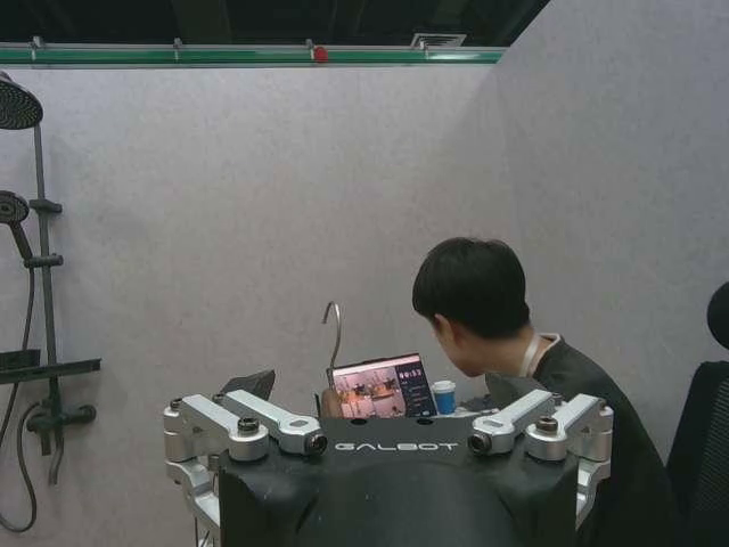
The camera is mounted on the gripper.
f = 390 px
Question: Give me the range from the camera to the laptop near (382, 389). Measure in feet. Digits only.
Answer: 4.0

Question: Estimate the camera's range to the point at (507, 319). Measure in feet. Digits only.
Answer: 2.2

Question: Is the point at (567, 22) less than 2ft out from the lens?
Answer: nope

